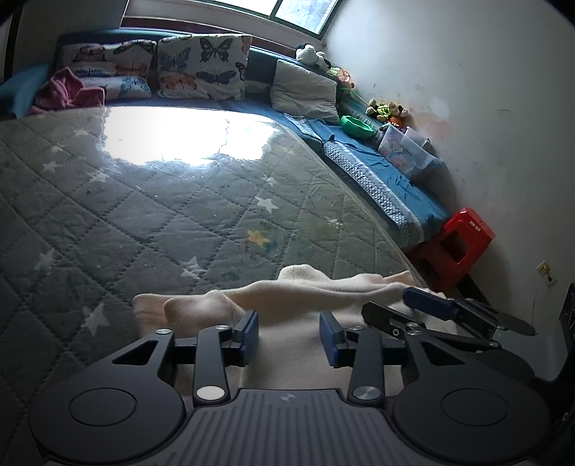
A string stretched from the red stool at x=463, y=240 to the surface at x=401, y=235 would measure 55.1 centimetres.
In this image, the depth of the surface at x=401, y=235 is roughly 129.5 centimetres.
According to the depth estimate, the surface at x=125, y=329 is 15.6 centimetres from the camera.
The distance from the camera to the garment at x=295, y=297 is 18.5 centimetres.
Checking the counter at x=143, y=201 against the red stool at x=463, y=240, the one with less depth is the counter.
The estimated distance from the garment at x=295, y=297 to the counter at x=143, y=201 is 18.5 centimetres.
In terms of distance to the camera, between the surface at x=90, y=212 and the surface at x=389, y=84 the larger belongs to the surface at x=389, y=84.
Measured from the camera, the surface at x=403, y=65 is 172.8 centimetres away.
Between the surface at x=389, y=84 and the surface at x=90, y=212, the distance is 246.3 centimetres.
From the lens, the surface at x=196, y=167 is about 31.5 centimetres away.
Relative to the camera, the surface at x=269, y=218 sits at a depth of 30.2 centimetres.
